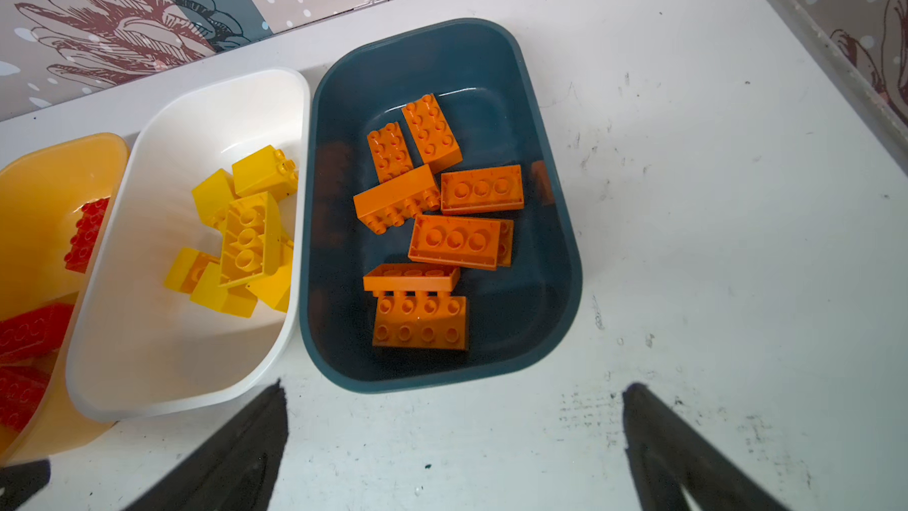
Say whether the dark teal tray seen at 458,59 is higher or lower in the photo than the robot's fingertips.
Higher.

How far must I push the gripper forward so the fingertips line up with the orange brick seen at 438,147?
0.210 m.

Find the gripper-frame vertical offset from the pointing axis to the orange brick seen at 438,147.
0.004 m up.

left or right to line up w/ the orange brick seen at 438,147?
Left.

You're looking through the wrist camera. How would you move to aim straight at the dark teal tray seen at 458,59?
0.001 m to the right, 0.064 m up.

